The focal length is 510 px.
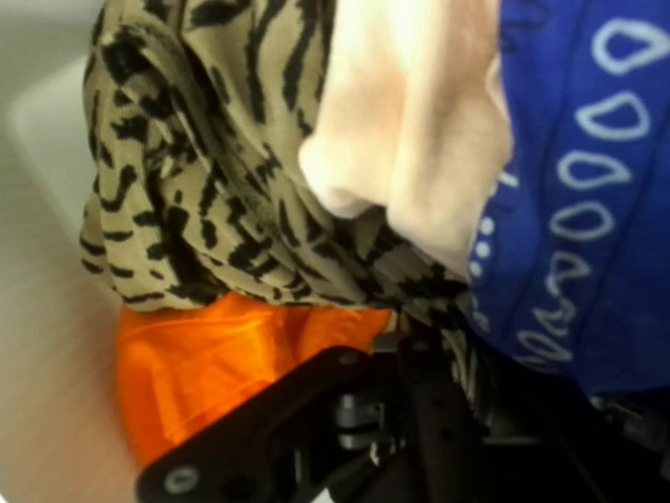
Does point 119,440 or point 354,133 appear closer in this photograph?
point 354,133

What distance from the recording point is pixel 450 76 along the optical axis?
0.074 metres

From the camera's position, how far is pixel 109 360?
0.166 meters

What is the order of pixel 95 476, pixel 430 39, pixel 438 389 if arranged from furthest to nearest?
pixel 95 476 → pixel 438 389 → pixel 430 39

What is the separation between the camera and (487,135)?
2.98 inches

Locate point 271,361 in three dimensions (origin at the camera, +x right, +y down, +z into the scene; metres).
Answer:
(-0.019, 0.032, 0.150)

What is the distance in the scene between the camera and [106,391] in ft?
0.520

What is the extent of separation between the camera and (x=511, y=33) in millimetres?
61

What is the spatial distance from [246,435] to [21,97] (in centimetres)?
14.5

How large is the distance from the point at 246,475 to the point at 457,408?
40 mm

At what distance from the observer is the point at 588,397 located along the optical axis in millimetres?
97

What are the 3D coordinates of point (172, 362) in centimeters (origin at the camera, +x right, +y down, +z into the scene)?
(-4.9, 3.4, 15.5)

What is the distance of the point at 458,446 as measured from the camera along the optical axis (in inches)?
3.34

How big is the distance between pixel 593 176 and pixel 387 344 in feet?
0.253

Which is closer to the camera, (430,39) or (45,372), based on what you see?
(430,39)

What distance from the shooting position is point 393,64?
0.078 metres

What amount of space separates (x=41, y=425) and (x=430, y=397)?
10.2 centimetres

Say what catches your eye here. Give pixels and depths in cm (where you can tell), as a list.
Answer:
- peach cloth [410,126]: 7.9 cm
- animal-print cloth [222,188]
- blue bandana [669,230]
